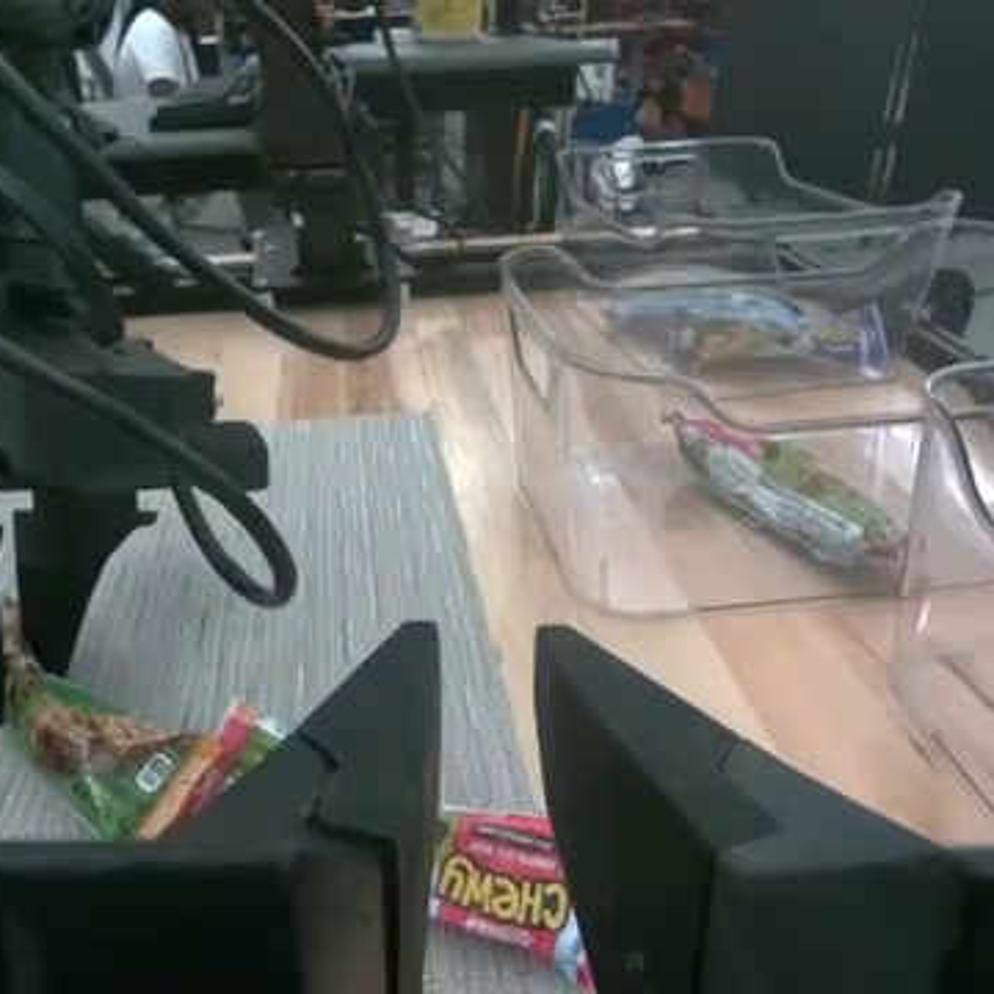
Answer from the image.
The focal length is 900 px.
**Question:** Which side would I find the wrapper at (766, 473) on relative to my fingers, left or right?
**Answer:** right

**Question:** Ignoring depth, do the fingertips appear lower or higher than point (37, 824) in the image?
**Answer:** higher

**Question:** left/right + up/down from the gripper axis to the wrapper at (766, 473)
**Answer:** right: 13.7 cm and down: 6.2 cm

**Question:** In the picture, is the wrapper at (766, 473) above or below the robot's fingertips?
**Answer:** above

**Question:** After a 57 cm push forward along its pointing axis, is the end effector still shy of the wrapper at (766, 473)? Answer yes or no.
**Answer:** no

